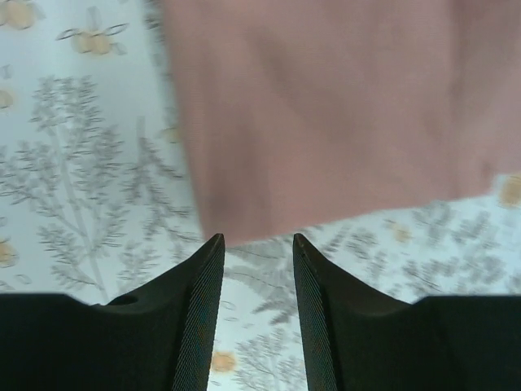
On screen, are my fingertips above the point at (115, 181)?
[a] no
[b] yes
a
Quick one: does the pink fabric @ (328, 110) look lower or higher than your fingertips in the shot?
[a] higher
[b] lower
a
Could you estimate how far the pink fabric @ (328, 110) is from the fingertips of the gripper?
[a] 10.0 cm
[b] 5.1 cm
a
